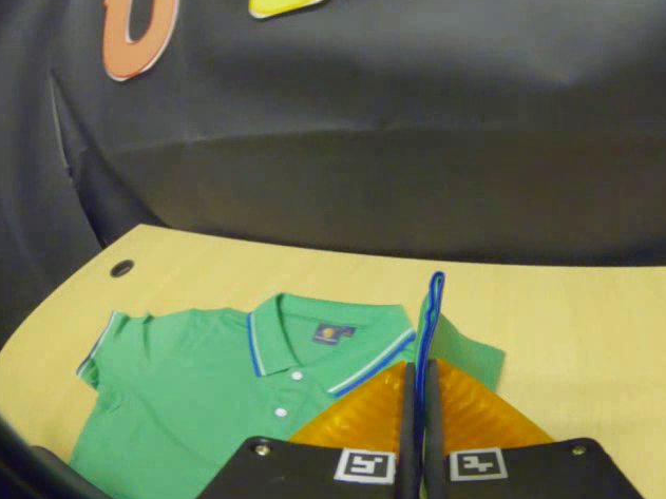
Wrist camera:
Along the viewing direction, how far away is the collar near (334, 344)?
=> 31.4 centimetres
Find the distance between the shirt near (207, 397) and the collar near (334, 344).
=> 14.9 centimetres
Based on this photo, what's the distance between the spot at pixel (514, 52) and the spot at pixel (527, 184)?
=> 15.6 centimetres
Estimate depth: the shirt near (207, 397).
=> 29.4 centimetres
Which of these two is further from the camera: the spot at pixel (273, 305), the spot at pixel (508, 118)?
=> the spot at pixel (273, 305)
